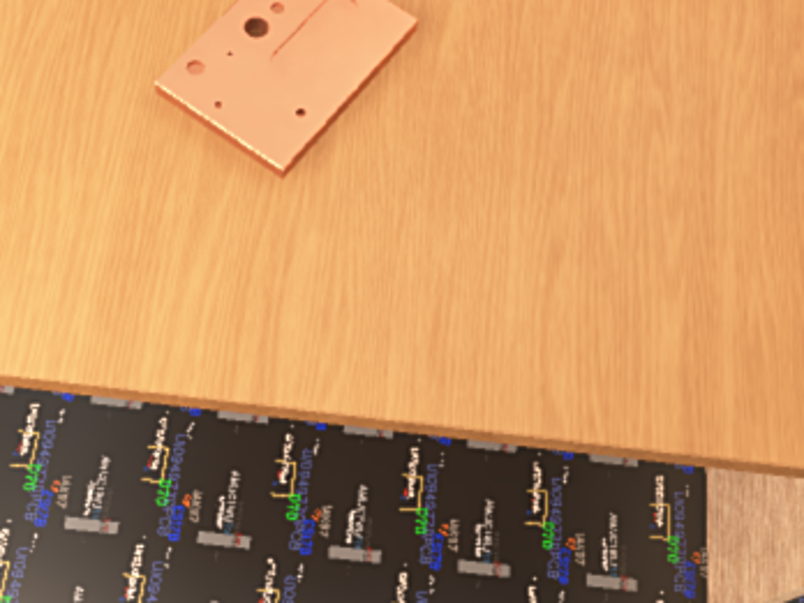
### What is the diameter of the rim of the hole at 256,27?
about 0.9 inches

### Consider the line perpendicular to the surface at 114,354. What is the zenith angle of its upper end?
about 0 deg

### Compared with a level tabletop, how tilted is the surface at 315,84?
about 0 deg

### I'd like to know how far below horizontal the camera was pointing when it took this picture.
about 65 deg

